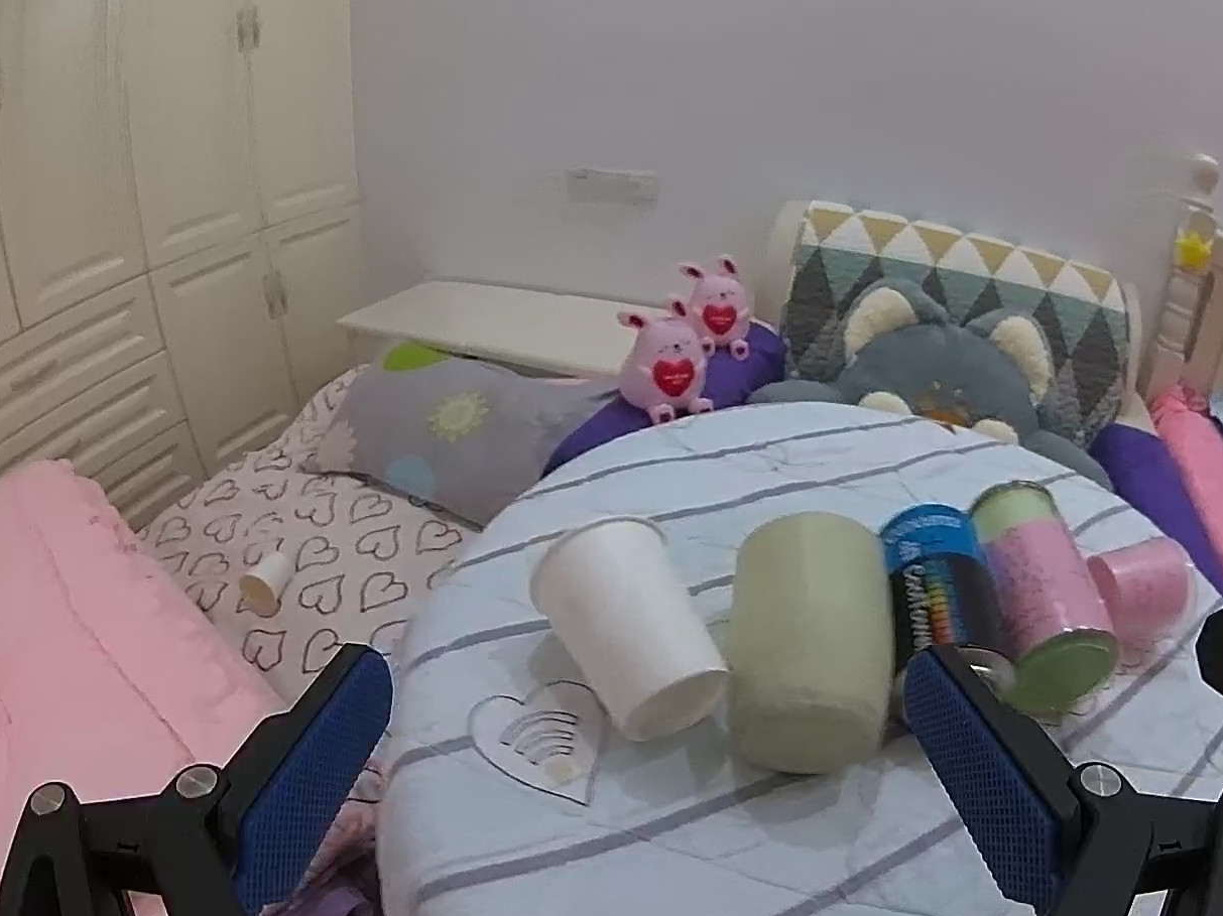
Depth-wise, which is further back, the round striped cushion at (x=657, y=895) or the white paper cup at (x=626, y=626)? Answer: white paper cup
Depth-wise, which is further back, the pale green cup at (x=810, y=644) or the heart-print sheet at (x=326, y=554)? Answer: heart-print sheet
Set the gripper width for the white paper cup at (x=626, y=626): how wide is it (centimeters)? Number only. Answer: 5.9
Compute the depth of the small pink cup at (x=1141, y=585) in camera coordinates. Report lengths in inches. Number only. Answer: 10.6
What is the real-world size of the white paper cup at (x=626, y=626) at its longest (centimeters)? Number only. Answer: 10.1
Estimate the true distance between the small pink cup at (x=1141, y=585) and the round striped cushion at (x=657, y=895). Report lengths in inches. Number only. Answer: 12.1
